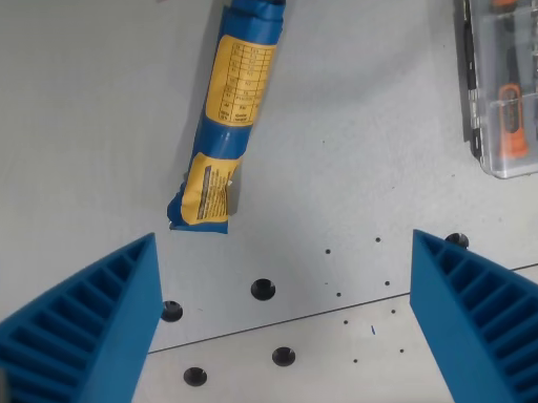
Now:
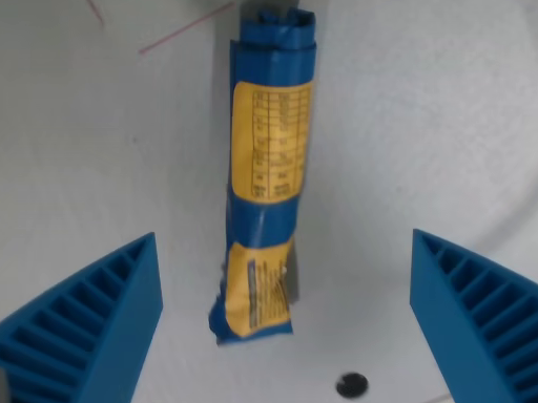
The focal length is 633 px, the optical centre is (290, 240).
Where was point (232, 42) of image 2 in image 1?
[225, 7]
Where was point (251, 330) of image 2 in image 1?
[198, 221]
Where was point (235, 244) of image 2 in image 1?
[199, 153]
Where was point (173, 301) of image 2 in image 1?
[141, 195]
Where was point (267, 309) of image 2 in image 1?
[212, 206]
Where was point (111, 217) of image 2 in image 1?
[108, 119]
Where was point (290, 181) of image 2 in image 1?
[247, 113]
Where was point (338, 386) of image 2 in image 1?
[253, 290]
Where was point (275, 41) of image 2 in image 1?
[255, 11]
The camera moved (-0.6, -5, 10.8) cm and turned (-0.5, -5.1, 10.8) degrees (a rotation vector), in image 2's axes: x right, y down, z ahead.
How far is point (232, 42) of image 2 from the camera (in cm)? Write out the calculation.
In image 1: (225, 7)
Lens distortion: small
Without the rotation = (225, 7) rotated by (0.5, 5.1, -10.8) degrees = (238, 14)
Disparity in y = 14 − 42 = -28 px
Pixels from centre = 14 − 240 = -226 px
Depth = (focal length × move down − pixels from centre × move ahead) ÷ disparity = (633 × (-5) − (-226) × 10.8) ÷ (-28) = (-3165 − (-2440.8)) ÷ (-28) = -724.2 ÷ (-28) = 25.9 cm
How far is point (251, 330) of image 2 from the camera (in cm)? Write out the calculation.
In image 1: (198, 221)
Lens distortion: small
Without the rotation = (198, 221) rotated by (0.5, 5.1, -10.8) degrees = (252, 228)
Disparity in y = 228 − 330 = -102 px
Pixels from centre = 228 − 240 = -12 px
Depth = (focal length × move down − pixels from centre × move ahead) ÷ disparity = (633 × (-5) − (-12) × 10.8) ÷ (-102) = (-3165 − (-129.6)) ÷ (-102) = -3035.4 ÷ (-102) = 29.8 cm
